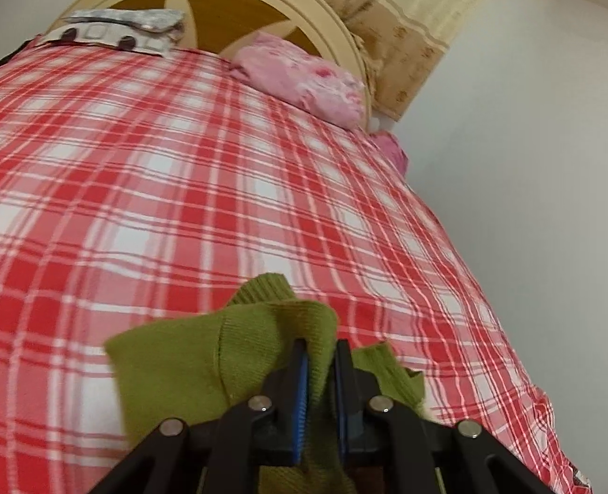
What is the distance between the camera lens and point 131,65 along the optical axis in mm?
592

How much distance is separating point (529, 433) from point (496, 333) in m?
0.23

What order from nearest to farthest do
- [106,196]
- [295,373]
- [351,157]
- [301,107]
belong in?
1. [295,373]
2. [106,196]
3. [351,157]
4. [301,107]

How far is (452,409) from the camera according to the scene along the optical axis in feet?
0.92

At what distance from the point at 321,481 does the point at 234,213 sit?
311 millimetres

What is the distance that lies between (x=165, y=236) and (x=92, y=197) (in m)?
0.10

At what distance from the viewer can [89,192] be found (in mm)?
249

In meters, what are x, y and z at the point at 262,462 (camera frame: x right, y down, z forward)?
(-0.011, 0.053, 0.057)

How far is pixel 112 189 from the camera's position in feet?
0.89

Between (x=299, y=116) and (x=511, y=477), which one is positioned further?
(x=299, y=116)

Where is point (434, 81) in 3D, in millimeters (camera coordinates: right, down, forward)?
(758, -1024, 1395)

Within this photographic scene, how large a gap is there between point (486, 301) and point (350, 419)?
67.9 cm

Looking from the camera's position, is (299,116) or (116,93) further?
(299,116)

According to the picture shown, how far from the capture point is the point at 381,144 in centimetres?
142.1

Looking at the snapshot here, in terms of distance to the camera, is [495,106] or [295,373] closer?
[295,373]

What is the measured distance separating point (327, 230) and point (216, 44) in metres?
1.19

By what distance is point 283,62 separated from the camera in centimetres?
91.1

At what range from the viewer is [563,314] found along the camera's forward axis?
908mm

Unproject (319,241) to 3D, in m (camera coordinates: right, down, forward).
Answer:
(0.021, -0.008, 0.393)

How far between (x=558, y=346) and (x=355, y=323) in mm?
1334

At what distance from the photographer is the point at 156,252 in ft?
0.81

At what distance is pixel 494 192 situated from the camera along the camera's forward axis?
138.0 cm

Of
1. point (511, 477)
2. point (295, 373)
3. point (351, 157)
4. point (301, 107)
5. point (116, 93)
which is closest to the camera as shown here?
point (511, 477)
